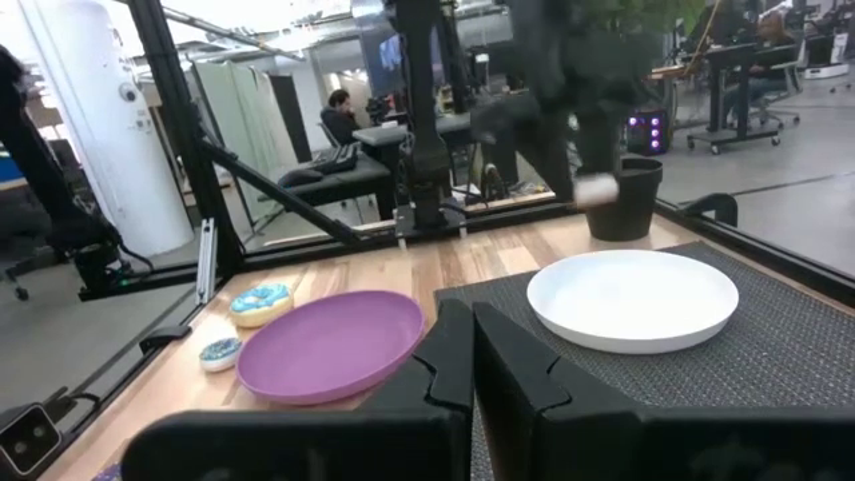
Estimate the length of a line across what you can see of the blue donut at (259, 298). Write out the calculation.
Physical size ≈ 7.6 cm
Edge pixels: (231, 303), (287, 291)
Apparent size = √((287 − 231)² + (303 − 291)²) = 57 px
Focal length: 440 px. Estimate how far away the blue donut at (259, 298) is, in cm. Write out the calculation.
Depth = focal length × physical size ÷ apparent size = 440 × 7.6 ÷ 57 = 58.7 cm
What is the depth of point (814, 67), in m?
3.501
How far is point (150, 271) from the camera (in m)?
0.779
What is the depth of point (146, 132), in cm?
296.7
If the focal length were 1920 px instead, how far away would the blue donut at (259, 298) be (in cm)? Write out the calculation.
Depth = focal length × physical size ÷ apparent size = 1920 × 7.6 ÷ 57 = 256.0 cm
